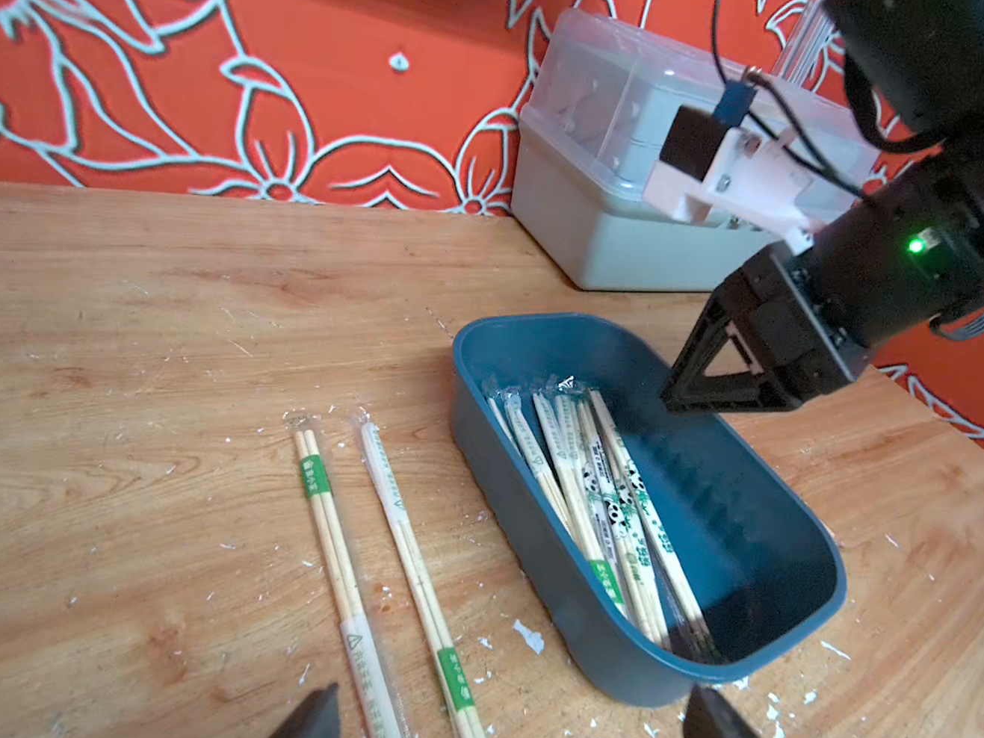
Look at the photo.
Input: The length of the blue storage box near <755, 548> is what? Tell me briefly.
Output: 0.235 meters end to end.
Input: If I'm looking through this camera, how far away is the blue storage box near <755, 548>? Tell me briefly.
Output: I'd estimate 0.316 meters.
